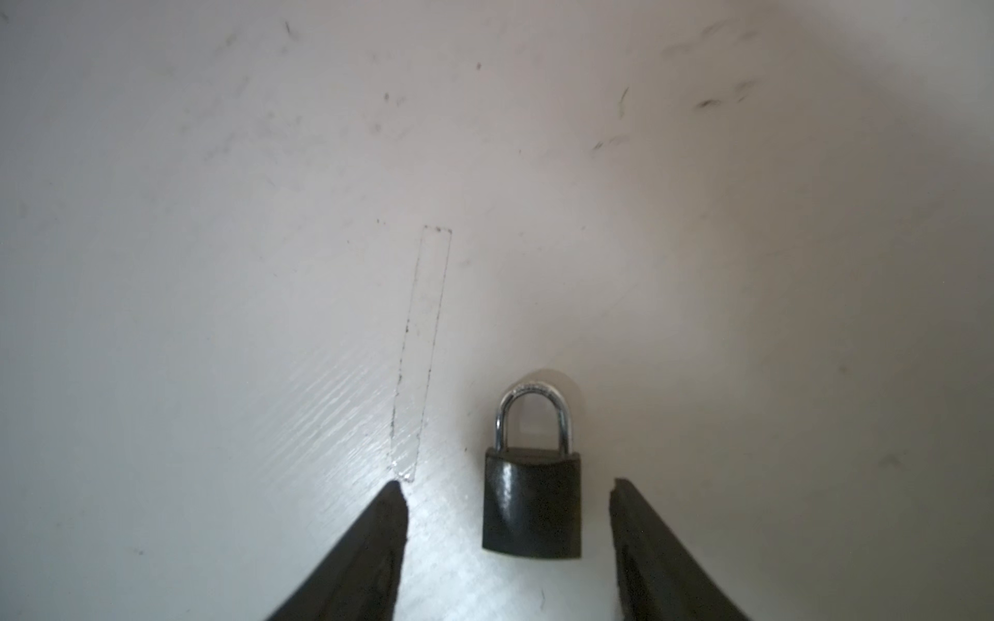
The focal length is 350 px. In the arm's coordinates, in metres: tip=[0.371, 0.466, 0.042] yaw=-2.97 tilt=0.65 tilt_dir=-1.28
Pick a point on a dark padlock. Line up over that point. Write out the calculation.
Dark padlock: at (533, 477)
Going straight down, the gripper lands at: (510, 481)
Offset right in the image ≈ 0.008 m
Offset up in the image ≈ 0.001 m
Image right, in the arm's axes = (cos(yaw), sin(yaw)) = (cos(-2.97), sin(-2.97)) = (-0.985, -0.171)
Image up, in the arm's axes = (-sin(yaw), cos(yaw)) = (0.171, -0.985)
Move = offset right * image right + offset up * image up = 0.008 * (-0.985, -0.171) + 0.001 * (0.171, -0.985) = (-0.008, -0.002) m
Target = tip + move = (0.371, 0.466) + (-0.008, -0.002) = (0.363, 0.464) m
Distance to move = sqrt((-0.008)^2 + (-0.002)^2) = 0.008 m
Lined up to begin with (within 0.02 m)? 0.008 < 0.02, so yes
